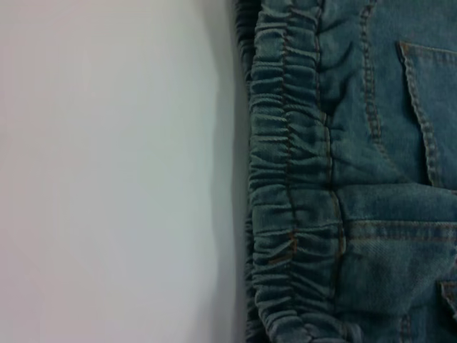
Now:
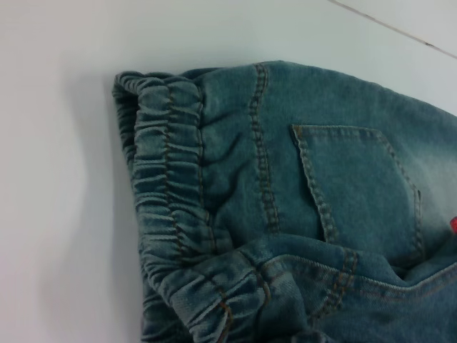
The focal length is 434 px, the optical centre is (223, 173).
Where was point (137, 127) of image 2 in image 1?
[257, 28]
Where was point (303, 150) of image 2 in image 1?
[408, 68]
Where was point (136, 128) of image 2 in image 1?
[257, 29]
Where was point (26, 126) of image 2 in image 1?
[160, 19]
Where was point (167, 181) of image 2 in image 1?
[284, 83]
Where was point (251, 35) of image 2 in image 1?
out of view
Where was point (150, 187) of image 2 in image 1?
[266, 89]
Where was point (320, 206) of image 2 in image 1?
[423, 124]
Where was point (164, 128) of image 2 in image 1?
[283, 31]
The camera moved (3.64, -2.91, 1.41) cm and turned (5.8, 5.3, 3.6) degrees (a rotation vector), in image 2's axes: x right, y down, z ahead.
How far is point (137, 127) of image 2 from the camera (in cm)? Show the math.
Same point in image 1: (257, 28)
Lens distortion: small
With the camera's turn undone = (257, 28) rotated by (-5.8, -5.3, -3.6) degrees = (209, 75)
Parallax in x = 209 - 137 = 72 px
Pixels from centre = 209 - 223 = -14 px
Depth = (focal length · move right - pixels from centre · move ahead) / parallax = (434 · 3.64 - (-14) · 1.41) / 72 = (1579.76 - (-19.74)) / 72 = 1599.5 / 72 = 22.2 cm
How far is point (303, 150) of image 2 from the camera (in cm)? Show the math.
Same point in image 1: (408, 68)
Lens distortion: small
With the camera's turn undone = (408, 68) rotated by (-5.8, -5.3, -3.6) degrees = (354, 107)
Parallax in x = 354 - 303 = 51 px
Pixels from centre = 354 - 223 = 131 px
Depth = (focal length · move right - pixels from centre · move ahead) / parallax = (434 · 3.64 - 131 · 1.41) / 51 = (1579.76 - 184.71) / 51 = 1395.05 / 51 = 27.4 cm
